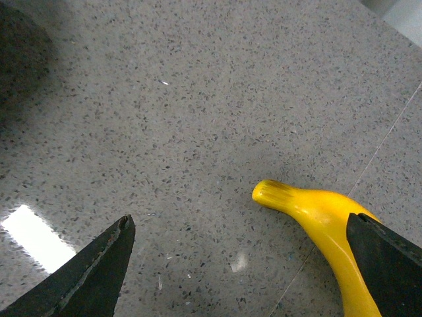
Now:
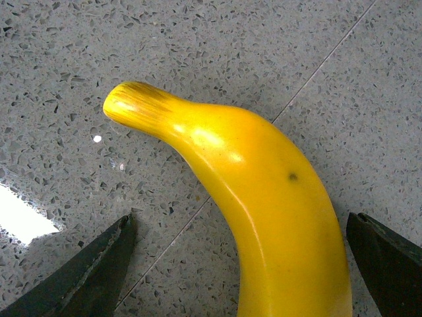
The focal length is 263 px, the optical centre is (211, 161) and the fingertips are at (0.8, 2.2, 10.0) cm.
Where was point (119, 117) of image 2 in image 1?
[264, 201]
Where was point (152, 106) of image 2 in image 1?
[282, 194]
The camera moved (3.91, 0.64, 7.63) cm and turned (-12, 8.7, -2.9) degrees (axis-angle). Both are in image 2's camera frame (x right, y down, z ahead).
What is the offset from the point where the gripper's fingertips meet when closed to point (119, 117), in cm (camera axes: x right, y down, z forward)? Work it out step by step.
In image 1: (264, 201)
Lens distortion: small
Without the rotation = (264, 201) rotated by (12, -8.7, 2.9) degrees = (222, 147)
Parallax in x = 222 − 119 = 103 px
Pixels from centre = 222 − 211 = 11 px
Depth = (focal length × move right − pixels from centre × move ahead) ÷ parallax = (263 × 3.91 − 11 × 7.63) ÷ 103 = (1028.33 − 83.93) ÷ 103 = 944.4 ÷ 103 = 9.2 cm
Right of the camera = (x − centre x) × depth ÷ focal length = (119 − 211) × 9.2 ÷ 263 = -3.2 cm
Down from the camera = (y − centre y) × depth ÷ focal length = (117 − 161) × 9.2 ÷ 263 = -1.5 cm
Offset = (right, down, depth) − fingertips = (-3.2, -1.5, 9.2) − (0.8, 2.2, 10.0) = (-4.0, -3.7, -0.8) cm
Between the fingers? no
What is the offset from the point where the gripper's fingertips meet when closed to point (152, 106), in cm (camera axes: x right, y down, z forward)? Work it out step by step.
In image 1: (282, 194)
Lens distortion: small
Without the rotation = (282, 194) rotated by (12, -8.7, 2.9) degrees = (240, 141)
Parallax in x = 240 − 152 = 88 px
Pixels from centre = 240 − 211 = 29 px
Depth = (focal length × move right − pixels from centre × move ahead) ÷ parallax = (263 × 3.91 − 29 × 7.63) ÷ 88 = (1028.33 − 221.27) ÷ 88 = 807.06 ÷ 88 = 9.2 cm
Right of the camera = (x − centre x) × depth ÷ focal length = (152 − 211) × 9.2 ÷ 263 = -2.1 cm
Down from the camera = (y − centre y) × depth ÷ focal length = (106 − 161) × 9.2 ÷ 263 = -1.9 cm
Offset = (right, down, depth) − fingertips = (-2.1, -1.9, 9.2) − (0.8, 2.2, 10.0) = (-2.9, -4.1, -0.8) cm
Between the fingers? no
